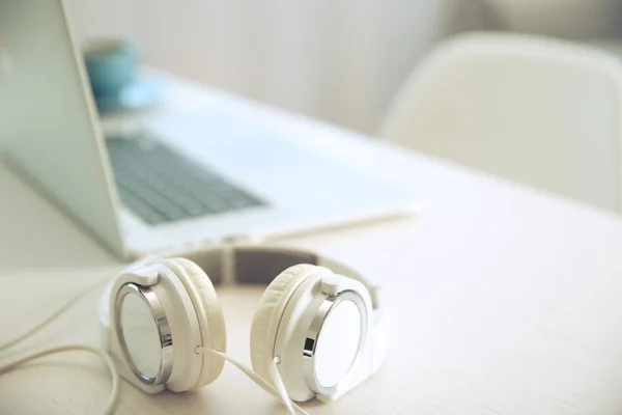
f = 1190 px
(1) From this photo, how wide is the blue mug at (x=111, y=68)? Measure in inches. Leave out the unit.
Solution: 3.1
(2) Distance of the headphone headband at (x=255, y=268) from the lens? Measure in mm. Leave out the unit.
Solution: 829
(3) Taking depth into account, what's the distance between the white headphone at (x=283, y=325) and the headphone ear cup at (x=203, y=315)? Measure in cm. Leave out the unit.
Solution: 4.7
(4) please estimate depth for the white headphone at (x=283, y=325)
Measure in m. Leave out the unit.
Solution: 0.653
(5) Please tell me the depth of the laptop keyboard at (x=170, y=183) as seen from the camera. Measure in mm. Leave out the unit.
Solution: 1012
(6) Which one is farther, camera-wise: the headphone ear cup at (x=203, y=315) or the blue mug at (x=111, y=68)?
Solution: blue mug
